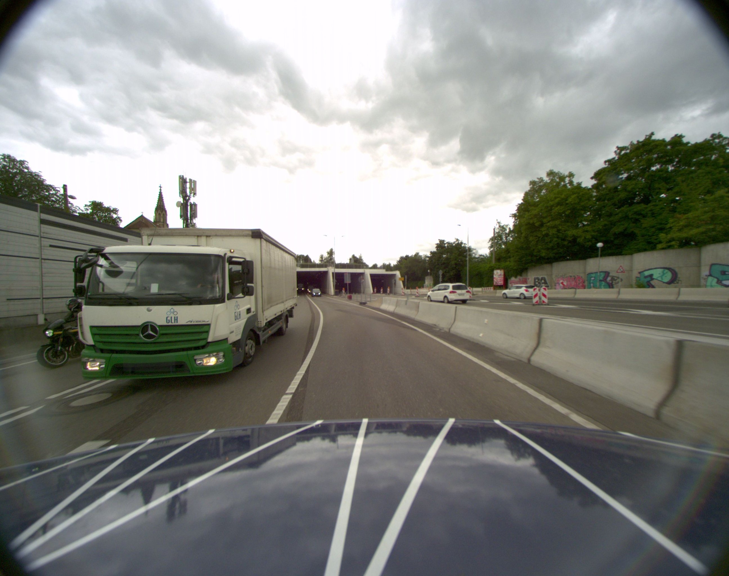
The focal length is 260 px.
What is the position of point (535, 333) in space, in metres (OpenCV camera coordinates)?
(3.17, 0.79, 4.79)

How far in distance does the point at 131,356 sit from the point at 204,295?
1.40 m

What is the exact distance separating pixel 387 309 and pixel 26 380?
46.6ft

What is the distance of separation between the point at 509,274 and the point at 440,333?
129 feet

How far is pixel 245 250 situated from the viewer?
19.3 feet

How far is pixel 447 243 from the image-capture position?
51.8 metres

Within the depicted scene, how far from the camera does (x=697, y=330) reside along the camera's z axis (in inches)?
307

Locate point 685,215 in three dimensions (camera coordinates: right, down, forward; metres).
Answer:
(27.64, -6.47, 22.13)

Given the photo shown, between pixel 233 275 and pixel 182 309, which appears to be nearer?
pixel 182 309

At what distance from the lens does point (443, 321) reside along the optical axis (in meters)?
8.90

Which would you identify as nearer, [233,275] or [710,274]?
[233,275]

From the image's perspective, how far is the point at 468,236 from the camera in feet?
138

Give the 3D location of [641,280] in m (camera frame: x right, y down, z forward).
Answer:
(24.81, -0.95, 23.09)

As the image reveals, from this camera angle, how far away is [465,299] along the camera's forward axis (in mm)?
19189

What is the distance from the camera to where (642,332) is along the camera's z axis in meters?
7.94

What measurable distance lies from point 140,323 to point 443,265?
5273 centimetres

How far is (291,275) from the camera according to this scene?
9.93 m

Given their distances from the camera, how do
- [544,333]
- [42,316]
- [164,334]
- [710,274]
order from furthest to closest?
[710,274]
[42,316]
[544,333]
[164,334]

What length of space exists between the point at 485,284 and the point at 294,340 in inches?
1797

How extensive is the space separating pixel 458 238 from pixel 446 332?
4758cm

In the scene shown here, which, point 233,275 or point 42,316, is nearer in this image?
point 233,275

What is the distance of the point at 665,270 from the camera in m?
21.4

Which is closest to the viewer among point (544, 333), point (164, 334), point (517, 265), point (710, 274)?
point (164, 334)
